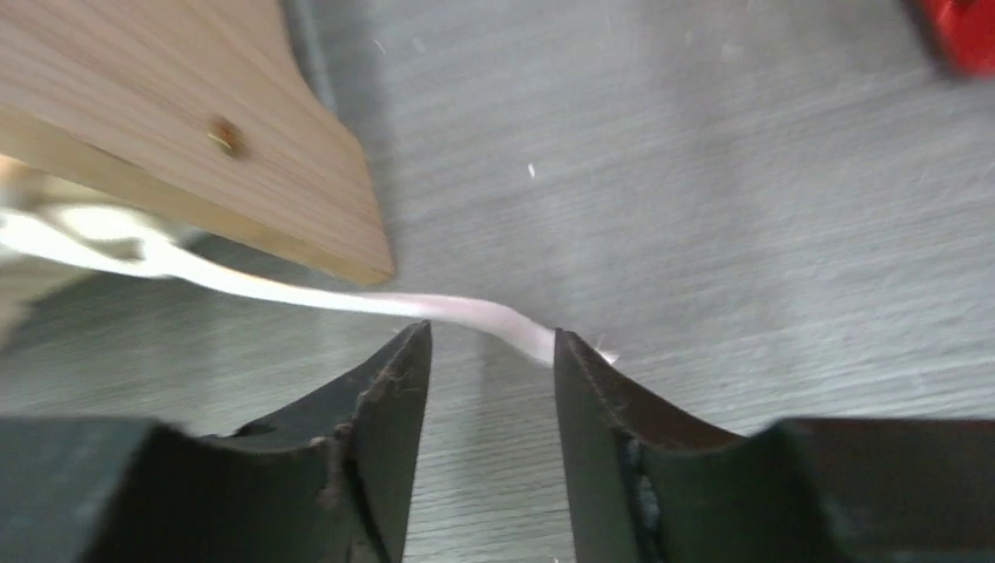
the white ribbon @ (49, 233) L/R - Left
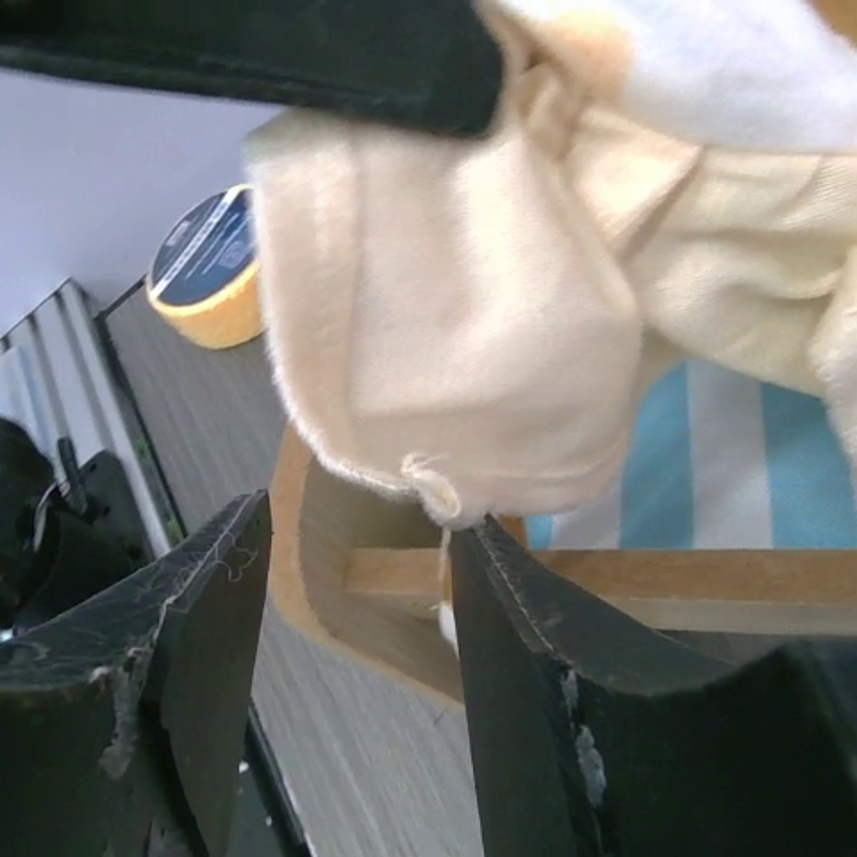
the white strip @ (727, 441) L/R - Right
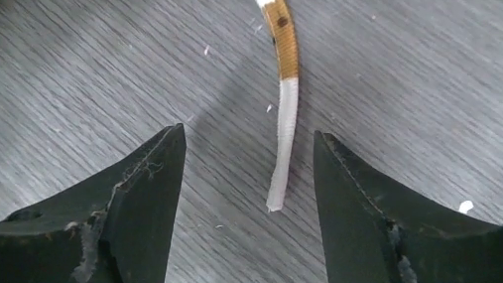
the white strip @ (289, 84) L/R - Right
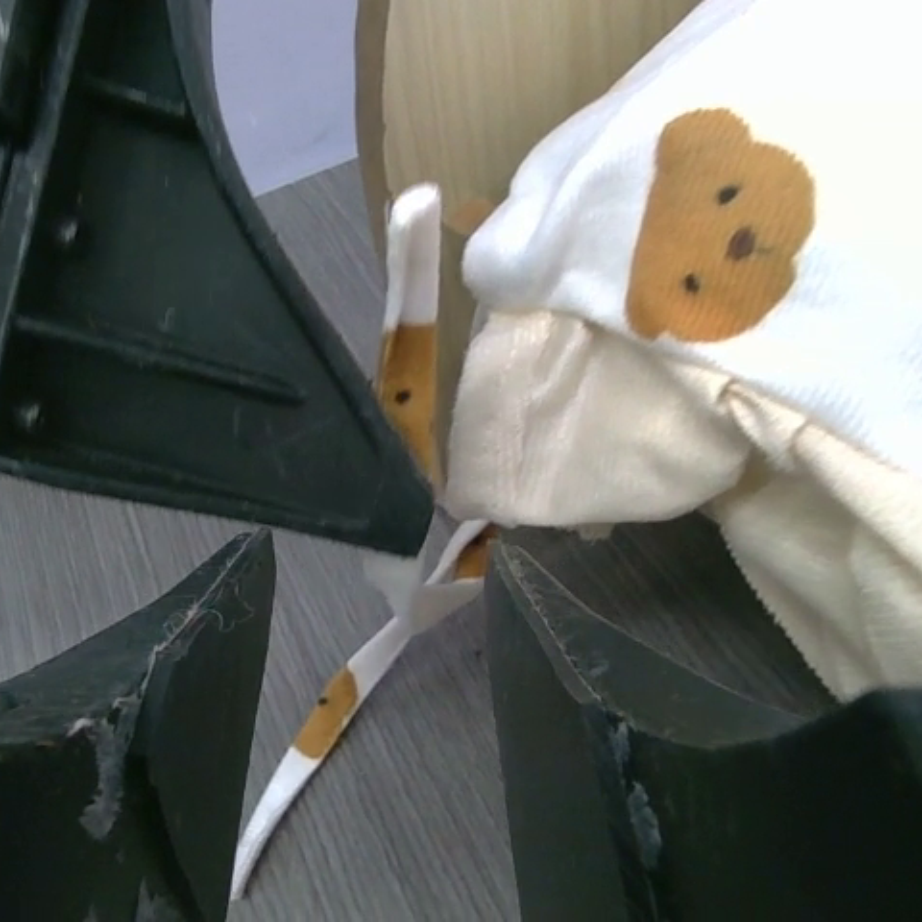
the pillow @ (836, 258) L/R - Right
